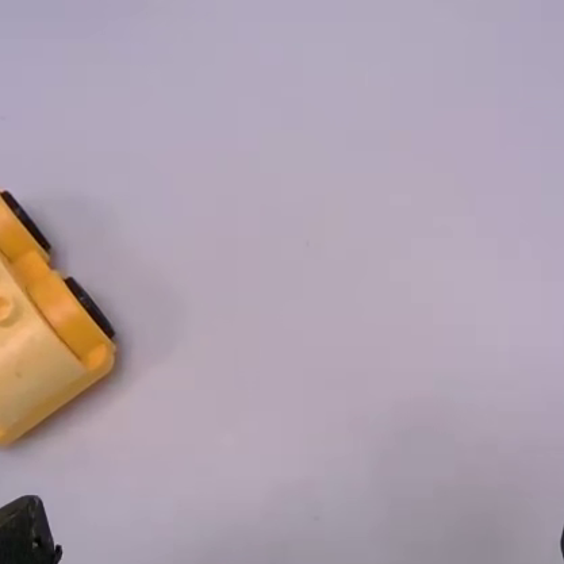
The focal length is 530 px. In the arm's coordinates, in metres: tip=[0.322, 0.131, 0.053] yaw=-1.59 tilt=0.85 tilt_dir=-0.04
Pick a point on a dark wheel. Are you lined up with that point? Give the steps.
Dark wheel: pixel (100, 318)
Where the gripper would land, going straight down: (303, 539)
Offset right in the image ≈ -0.070 m
Offset up in the image ≈ 0.071 m
Image right, in the arm's axes = (cos(yaw), sin(yaw)) = (cos(-1.59), sin(-1.59)) = (-0.019, -1.000)
Image up, in the arm's axes = (-sin(yaw), cos(yaw)) = (1.000, -0.019)
Move = offset right * image right + offset up * image up = -0.070 * (-0.019, -1.000) + 0.071 * (1.000, -0.019) = (0.072, 0.069) m
Goal = tip + move = (0.322, 0.131) + (0.072, 0.069) = (0.394, 0.200) m
Distance to move = sqrt(0.072^2 + 0.069^2) = 0.100 m
Lined up (within 0.02 m)? 0.100 >= 0.02, so no
